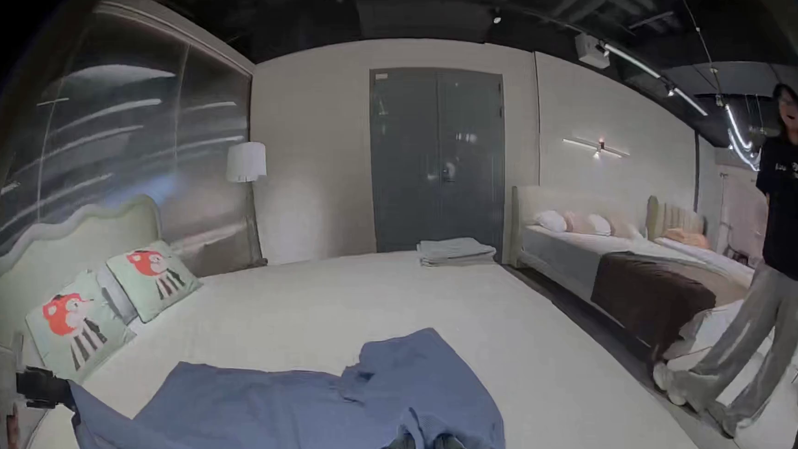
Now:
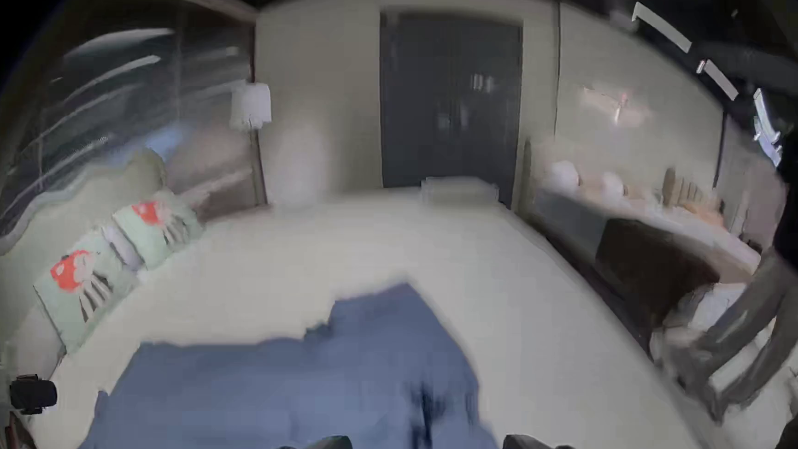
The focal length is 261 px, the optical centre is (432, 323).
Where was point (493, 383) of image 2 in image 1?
out of view
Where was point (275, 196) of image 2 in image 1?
[270, 254]
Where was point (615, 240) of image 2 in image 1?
[610, 277]
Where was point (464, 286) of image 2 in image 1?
[479, 352]
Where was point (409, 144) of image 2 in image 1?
[400, 202]
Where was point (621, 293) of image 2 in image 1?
[623, 331]
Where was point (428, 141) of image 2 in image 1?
[418, 198]
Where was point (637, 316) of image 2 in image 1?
[640, 352]
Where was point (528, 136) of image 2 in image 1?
[514, 184]
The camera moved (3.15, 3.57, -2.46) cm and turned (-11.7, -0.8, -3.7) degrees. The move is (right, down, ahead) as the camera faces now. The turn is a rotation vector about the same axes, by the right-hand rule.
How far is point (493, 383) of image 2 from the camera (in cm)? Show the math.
Same point in image 1: out of view, so can't triangulate
Depth ~ 32.4 cm
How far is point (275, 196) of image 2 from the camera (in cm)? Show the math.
Same point in image 1: (270, 254)
Lens distortion: too large to triangulate
Depth ~ 233.6 cm
